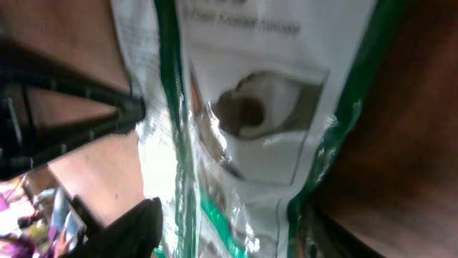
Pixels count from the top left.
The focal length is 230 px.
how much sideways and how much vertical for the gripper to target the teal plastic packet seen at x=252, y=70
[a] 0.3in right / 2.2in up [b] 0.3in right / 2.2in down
[a] 0.3in right / 2.2in up
